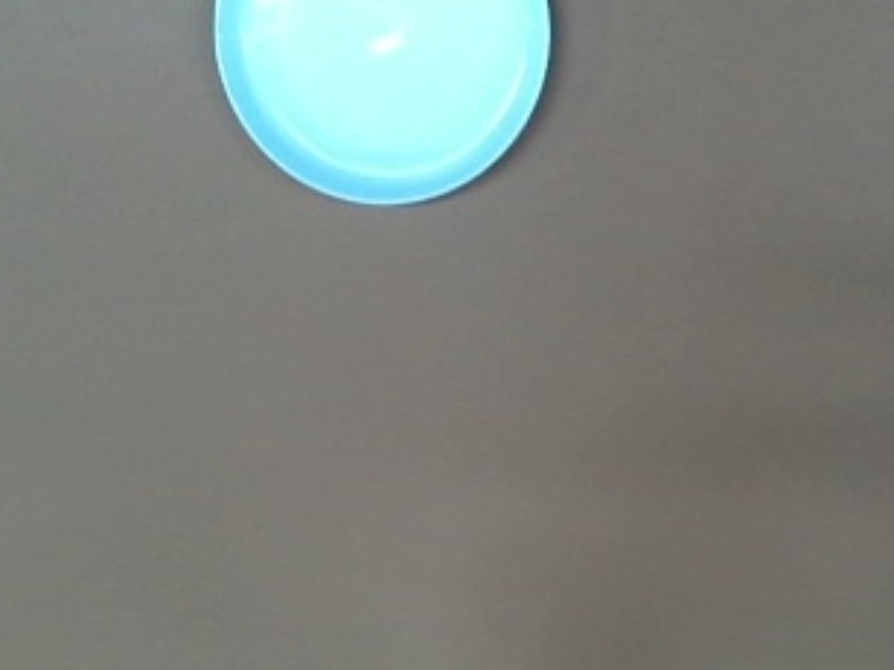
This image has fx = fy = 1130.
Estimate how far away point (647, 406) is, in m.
0.671
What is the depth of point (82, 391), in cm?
68.8
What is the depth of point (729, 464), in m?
0.676
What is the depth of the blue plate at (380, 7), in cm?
62.6
